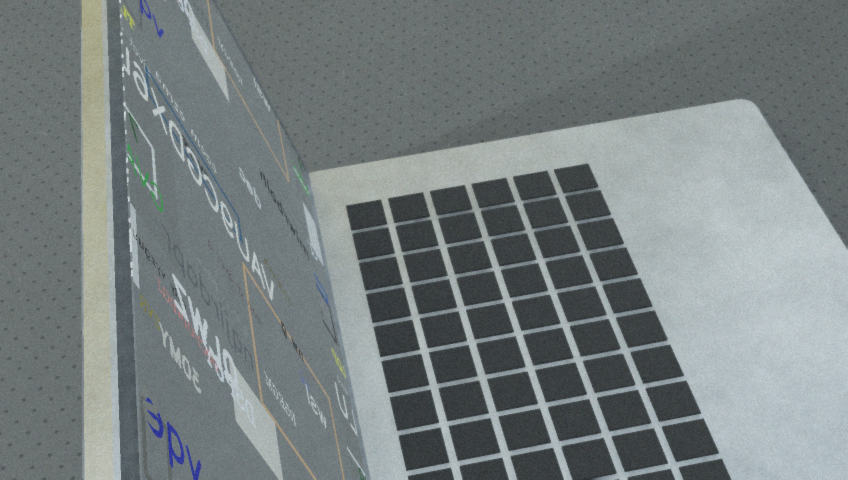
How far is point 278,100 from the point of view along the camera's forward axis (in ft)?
2.205

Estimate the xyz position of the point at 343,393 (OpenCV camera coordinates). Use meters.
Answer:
(-0.030, 0.056, 0.489)

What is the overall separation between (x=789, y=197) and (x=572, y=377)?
142mm

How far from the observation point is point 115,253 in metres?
0.297

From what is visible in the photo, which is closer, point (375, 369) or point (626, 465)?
point (626, 465)

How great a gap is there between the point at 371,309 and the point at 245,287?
0.472 ft

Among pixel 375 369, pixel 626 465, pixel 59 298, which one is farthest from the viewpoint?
pixel 59 298

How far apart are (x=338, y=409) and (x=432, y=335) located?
0.072 meters

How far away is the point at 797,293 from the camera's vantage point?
53.5 centimetres

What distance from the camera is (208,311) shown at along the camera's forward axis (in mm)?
352

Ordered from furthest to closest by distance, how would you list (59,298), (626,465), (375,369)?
1. (59,298)
2. (375,369)
3. (626,465)

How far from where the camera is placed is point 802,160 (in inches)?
24.13

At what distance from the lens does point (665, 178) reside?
1.940ft

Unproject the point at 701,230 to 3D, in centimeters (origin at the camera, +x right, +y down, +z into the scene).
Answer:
(11.8, -0.4, 56.5)

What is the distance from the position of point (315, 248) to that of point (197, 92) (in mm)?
123

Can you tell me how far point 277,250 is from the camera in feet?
1.544

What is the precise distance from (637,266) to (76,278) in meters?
0.243

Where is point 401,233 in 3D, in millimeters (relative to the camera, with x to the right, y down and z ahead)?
(-10, -3, 574)

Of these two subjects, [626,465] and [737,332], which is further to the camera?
[737,332]

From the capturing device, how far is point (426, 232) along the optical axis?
57.4cm

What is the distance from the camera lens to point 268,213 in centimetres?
48.0

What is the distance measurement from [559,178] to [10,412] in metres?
0.253

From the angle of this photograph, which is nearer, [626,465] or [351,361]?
[626,465]
